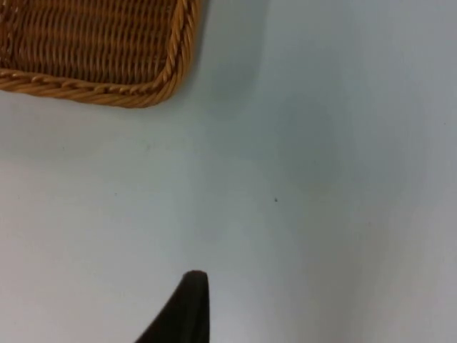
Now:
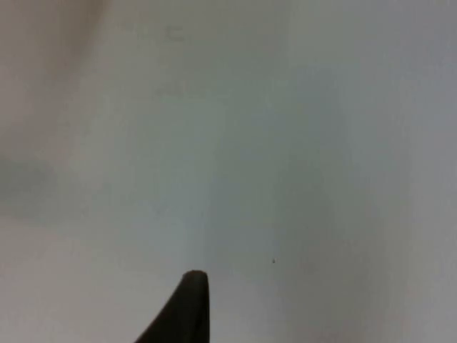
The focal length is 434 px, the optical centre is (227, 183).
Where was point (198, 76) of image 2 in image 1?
out of view
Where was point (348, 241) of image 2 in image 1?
[357, 181]
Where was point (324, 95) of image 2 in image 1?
[335, 10]
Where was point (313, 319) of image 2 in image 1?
[316, 265]
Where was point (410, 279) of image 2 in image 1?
[424, 222]
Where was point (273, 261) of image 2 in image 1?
[274, 204]
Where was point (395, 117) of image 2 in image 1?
[417, 36]
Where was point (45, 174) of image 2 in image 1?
[16, 108]
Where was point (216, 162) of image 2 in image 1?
[209, 93]
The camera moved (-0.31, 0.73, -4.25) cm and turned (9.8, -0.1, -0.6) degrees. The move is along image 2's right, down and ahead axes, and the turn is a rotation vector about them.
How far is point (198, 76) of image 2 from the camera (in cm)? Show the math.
In image 1: out of view, so can't triangulate
Depth by eye ≈ 44.6 cm
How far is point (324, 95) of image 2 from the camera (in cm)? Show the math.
In image 1: (335, 10)
Lens distortion: small
With the camera's turn undone = (335, 10) rotated by (-9.8, 0.1, 0.6) degrees = (332, 92)
Shift in x = 332 - 324 = 8 px, too small to triangulate
Depth by eye ≈ 43.1 cm
